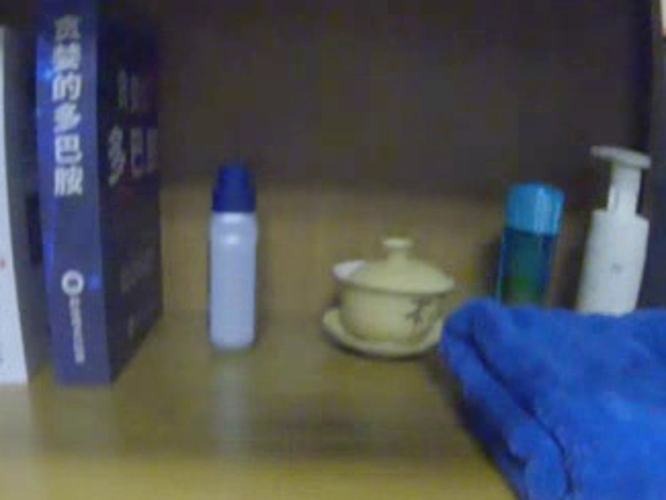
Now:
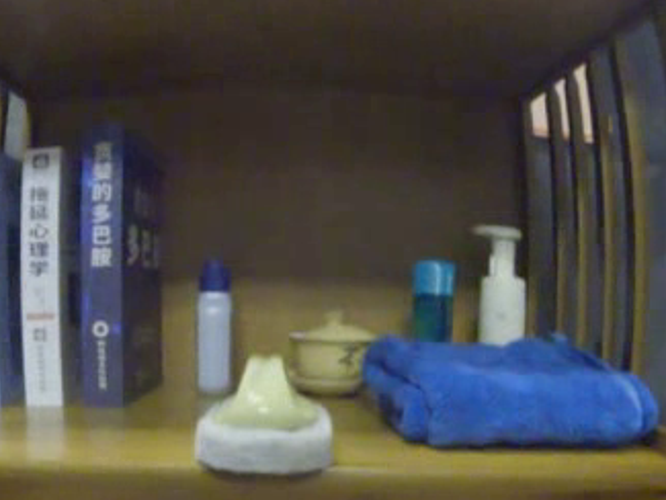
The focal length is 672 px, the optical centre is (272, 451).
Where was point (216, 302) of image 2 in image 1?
[235, 227]
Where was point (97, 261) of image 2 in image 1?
[63, 186]
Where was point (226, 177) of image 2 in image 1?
[248, 50]
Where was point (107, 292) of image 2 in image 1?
[80, 228]
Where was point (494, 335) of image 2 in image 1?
[605, 293]
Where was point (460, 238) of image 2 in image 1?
[566, 155]
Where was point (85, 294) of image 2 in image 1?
[48, 229]
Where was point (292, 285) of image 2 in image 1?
[335, 194]
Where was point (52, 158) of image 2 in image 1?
out of view
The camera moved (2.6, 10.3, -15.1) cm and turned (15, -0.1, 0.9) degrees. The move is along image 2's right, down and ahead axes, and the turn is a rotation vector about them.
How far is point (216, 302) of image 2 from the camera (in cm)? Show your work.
In image 1: (235, 227)
Lens distortion: too large to triangulate
Depth by eye ≈ 58.5 cm
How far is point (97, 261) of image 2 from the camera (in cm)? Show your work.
In image 1: (63, 186)
Lens distortion: too large to triangulate
Depth by eye ≈ 51.2 cm
